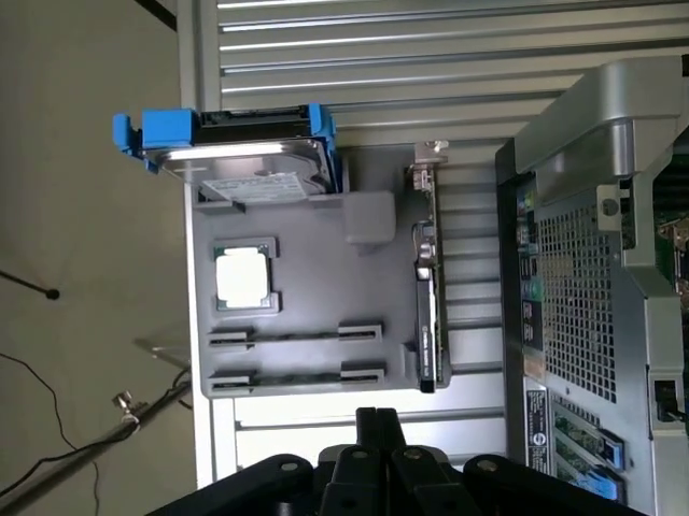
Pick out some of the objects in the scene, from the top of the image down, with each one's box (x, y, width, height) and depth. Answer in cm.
1. silver computer case: [514, 56, 175, 459]; 22.7 cm
2. metal pole: [0, 382, 191, 134]; 36.1 cm

